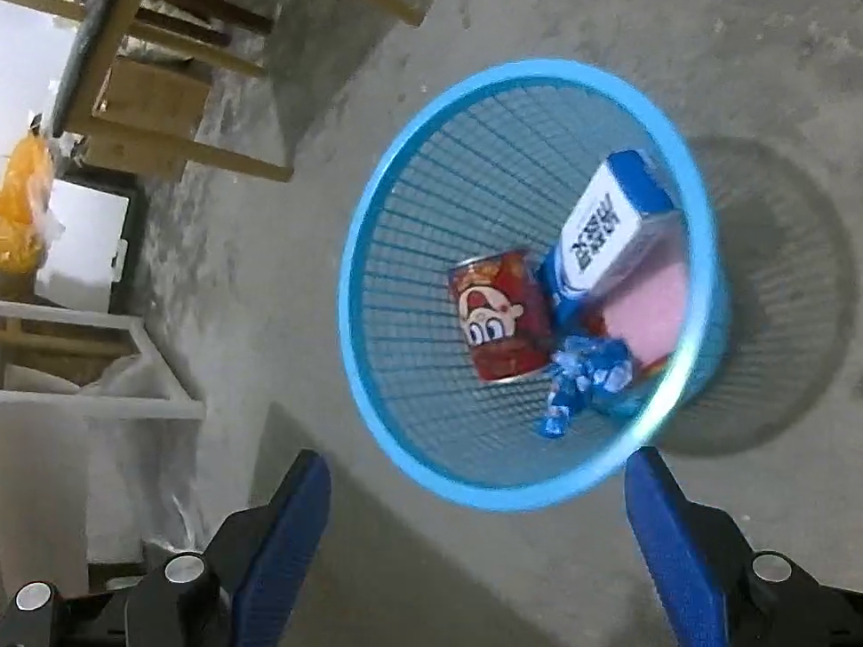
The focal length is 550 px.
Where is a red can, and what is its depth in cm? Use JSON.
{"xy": [505, 320], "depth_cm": 39.2}
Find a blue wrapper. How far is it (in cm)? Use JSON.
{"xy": [588, 368], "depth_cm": 38.5}
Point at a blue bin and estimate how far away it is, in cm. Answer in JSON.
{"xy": [490, 171], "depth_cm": 40.0}
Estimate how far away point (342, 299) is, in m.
0.383
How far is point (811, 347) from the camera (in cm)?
35.3
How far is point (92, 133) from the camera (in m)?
0.602
